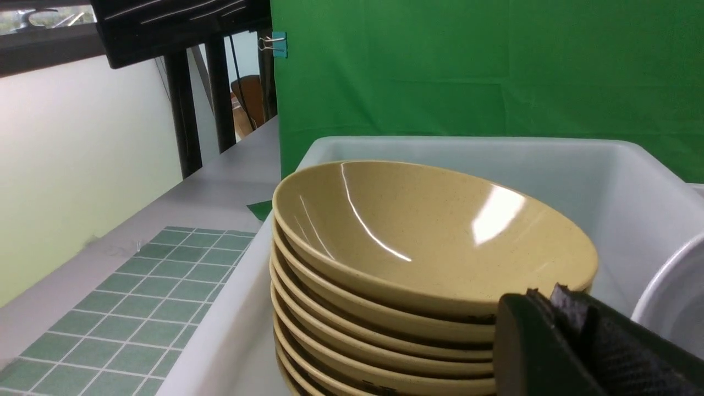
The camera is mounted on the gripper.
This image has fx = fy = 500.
What is the distance between the camera and the spot at pixel [285, 66]? Roughly is fine.
about 64 cm
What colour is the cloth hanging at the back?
Green
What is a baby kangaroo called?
A joey
How far is the spot at pixel [558, 325] located from the teal binder clip at [278, 44]? Roughly is fine.
about 59 cm
How far away from the viewer does the teal binder clip at [278, 44] sit? Roughly is fine.
about 63 cm
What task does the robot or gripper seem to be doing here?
Stacking or unstacking bowls
how far away is the spot at pixel [558, 325] from the camera in this shot
Roughly is fine.
about 10 cm
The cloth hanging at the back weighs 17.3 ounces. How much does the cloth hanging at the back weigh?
The cloth weighs 17.3 ounces.
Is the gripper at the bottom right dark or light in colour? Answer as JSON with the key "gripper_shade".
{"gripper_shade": "dark"}
